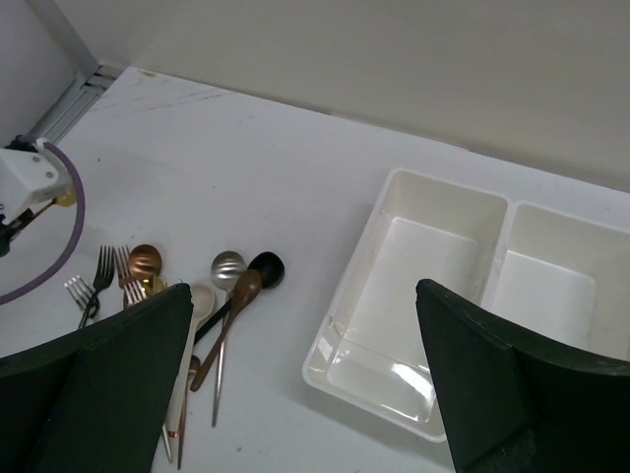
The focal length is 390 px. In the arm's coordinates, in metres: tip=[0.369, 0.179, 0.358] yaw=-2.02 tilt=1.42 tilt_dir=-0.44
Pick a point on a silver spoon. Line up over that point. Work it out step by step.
Silver spoon: at (228, 265)
Spot straight below the gripper: (336, 397)
Error right in the image ≈ -0.135 m
Error up in the image ≈ 0.172 m
Image right, in the arm's axes = (cos(yaw), sin(yaw)) = (cos(-2.02), sin(-2.02)) = (-0.434, -0.901)
Image up, in the arm's axes = (-sin(yaw), cos(yaw)) = (0.901, -0.434)
Move = error right · image right + error up · image up = -0.135 · (-0.434, -0.901) + 0.172 · (0.901, -0.434) = (0.214, 0.047) m
Goal = tip + move = (0.369, 0.179) + (0.214, 0.047) = (0.583, 0.226) m
Distance to move = √(0.214² + 0.047²) = 0.219 m
Lined up before moving (within 0.02 m)? 0.219 ≥ 0.02, so no
